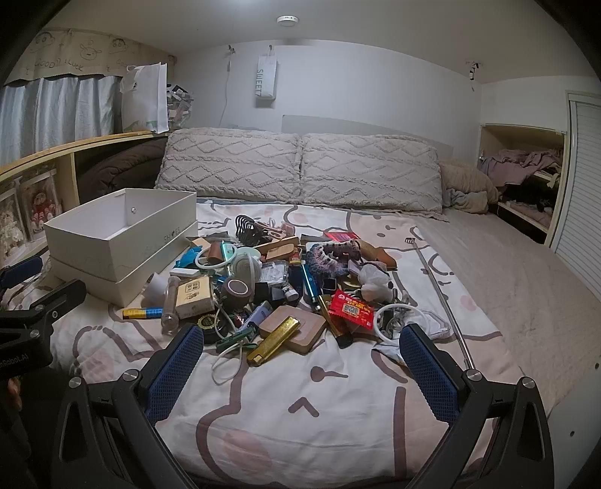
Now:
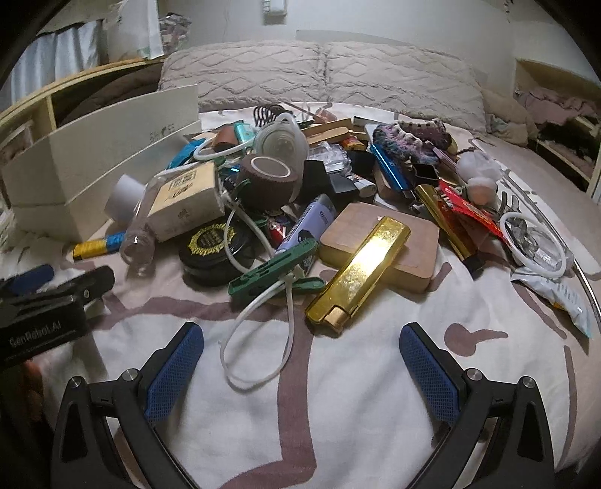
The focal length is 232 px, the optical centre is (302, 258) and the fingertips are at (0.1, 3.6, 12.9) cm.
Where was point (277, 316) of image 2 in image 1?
[235, 357]
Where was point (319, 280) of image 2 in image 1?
[255, 344]
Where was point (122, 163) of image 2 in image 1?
[149, 259]
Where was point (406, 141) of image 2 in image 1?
[323, 262]
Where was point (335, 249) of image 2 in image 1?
[265, 331]
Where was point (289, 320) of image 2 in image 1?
[239, 359]
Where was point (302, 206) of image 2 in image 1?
[255, 306]
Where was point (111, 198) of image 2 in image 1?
[148, 287]
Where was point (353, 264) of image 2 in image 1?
[268, 338]
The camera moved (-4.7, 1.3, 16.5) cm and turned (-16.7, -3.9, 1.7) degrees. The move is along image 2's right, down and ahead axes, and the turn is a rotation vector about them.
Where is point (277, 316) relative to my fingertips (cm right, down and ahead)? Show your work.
Same point in image 1: (235, 357)
Lens distortion: too large to triangulate
Estimated depth ≈ 11.2 cm
Right of the camera = (x − centre x) × depth ÷ focal length = (277 − 302) × 11.2 ÷ 232 = -1.2 cm
Down from the camera = (y − centre y) × depth ÷ focal length = (316 − 258) × 11.2 ÷ 232 = 2.8 cm
Offset = (right, down, depth) − fingertips = (-1.2, 2.8, 11.2) − (0.1, 3.6, 12.9) = (-1.3, -0.8, -1.7) cm
If I closed now, would that point be between the fingertips? maybe
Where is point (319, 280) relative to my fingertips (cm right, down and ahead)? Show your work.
Same point in image 1: (255, 344)
Lens distortion: too large to triangulate
Estimated depth ≈ 12.6 cm
Right of the camera = (x − centre x) × depth ÷ focal length = (319 − 302) × 12.6 ÷ 232 = 0.9 cm
Down from the camera = (y − centre y) × depth ÷ focal length = (280 − 258) × 12.6 ÷ 232 = 1.2 cm
Offset = (right, down, depth) − fingertips = (0.9, 1.2, 12.6) − (0.1, 3.6, 12.9) = (0.8, -2.4, -0.3) cm
If I closed now, would that point be between the fingertips? no
